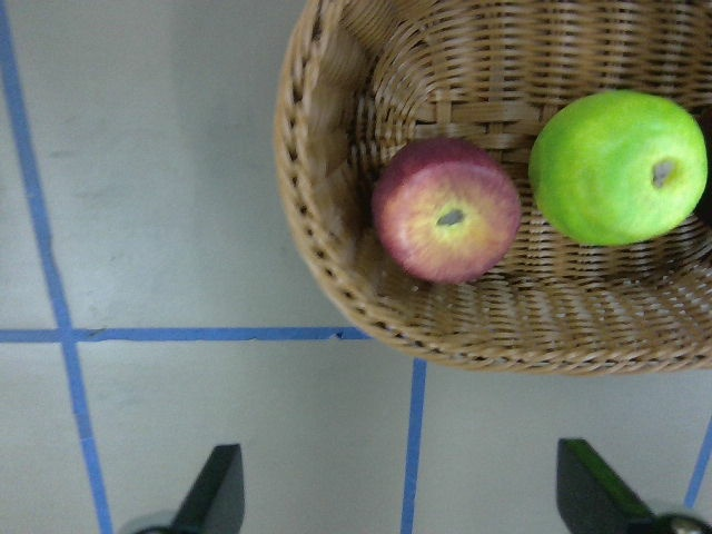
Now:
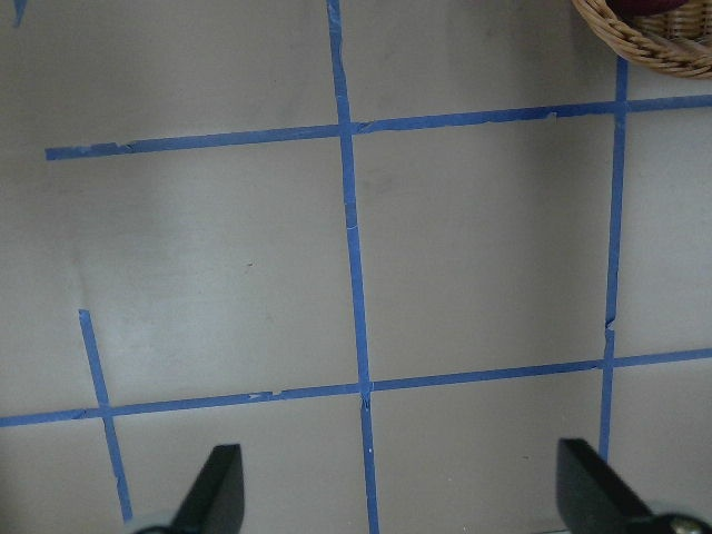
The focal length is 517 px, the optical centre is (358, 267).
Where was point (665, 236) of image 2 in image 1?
[473, 465]
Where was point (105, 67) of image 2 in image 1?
out of view
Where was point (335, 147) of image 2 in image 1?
[58, 354]
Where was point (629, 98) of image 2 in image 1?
hidden
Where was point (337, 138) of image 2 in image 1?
[59, 344]
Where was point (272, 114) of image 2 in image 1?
out of view
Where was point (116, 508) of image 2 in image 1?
out of view
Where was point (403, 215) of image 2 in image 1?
[150, 429]
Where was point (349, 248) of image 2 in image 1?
[86, 459]
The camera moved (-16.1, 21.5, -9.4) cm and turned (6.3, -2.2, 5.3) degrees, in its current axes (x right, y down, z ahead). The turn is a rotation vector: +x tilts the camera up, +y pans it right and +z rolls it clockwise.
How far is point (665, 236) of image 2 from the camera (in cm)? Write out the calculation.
Match in image 1: (473, 465)
Lens distortion: small
Without the rotation = (473, 465) rotated by (-6.3, 2.2, -5.3) degrees = (522, 522)
Parallax in y = 522 - 236 = 286 px
Pixels from centre = 522 - 267 = 255 px
Depth = (focal length * move down - pixels from centre * move ahead) / parallax = (517 * 21.5 - 255 * (-9.4)) / 286 = (11115.5 - (-2397)) / 286 = 13512.5 / 286 = 47.2 cm
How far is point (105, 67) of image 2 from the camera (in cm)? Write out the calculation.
Match in image 1: out of view, so can't triangulate
Estimated depth ≈ 41.2 cm
